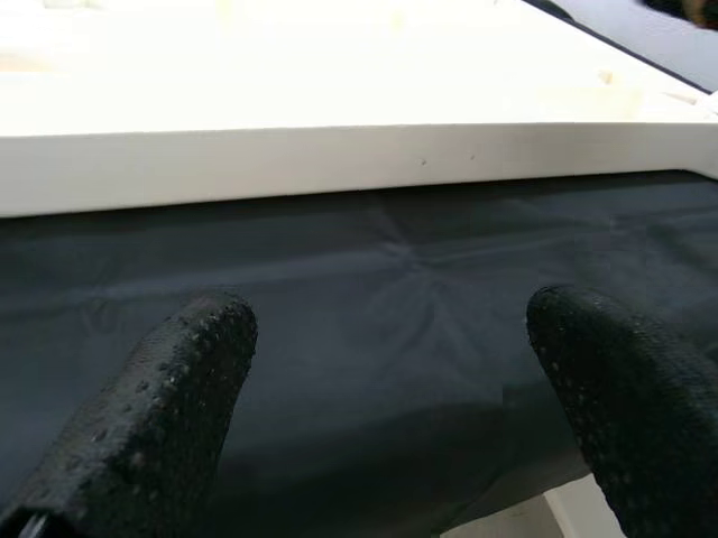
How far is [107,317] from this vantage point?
6.10 inches

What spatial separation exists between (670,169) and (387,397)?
11.84 inches

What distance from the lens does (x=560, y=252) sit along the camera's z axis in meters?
0.231

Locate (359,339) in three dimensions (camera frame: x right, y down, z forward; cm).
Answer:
(-0.2, 2.5, 16.8)

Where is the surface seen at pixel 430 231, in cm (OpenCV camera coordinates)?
(3.2, -1.9, 22.4)

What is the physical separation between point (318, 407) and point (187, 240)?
0.092 meters

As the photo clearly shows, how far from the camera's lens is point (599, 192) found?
285 millimetres

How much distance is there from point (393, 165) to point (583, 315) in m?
0.158

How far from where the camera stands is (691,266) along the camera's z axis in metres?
0.243

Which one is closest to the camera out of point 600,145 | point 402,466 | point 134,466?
point 134,466

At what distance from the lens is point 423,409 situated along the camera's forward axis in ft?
0.503

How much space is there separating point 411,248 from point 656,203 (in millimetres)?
182

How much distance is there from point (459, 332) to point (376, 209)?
0.265 ft

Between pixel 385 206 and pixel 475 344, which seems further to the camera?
pixel 385 206

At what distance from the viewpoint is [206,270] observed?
17.9 centimetres

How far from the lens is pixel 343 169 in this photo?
0.218 metres

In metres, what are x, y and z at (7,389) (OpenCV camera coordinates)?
(-0.102, 0.034, 0.130)

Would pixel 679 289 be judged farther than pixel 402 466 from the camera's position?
Yes

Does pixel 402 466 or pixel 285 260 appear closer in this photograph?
pixel 402 466

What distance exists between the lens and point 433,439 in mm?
151

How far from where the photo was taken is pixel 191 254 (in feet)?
0.602

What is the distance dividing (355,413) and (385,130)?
126mm

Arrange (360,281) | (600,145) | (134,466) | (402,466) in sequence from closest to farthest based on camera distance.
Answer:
1. (134,466)
2. (402,466)
3. (360,281)
4. (600,145)
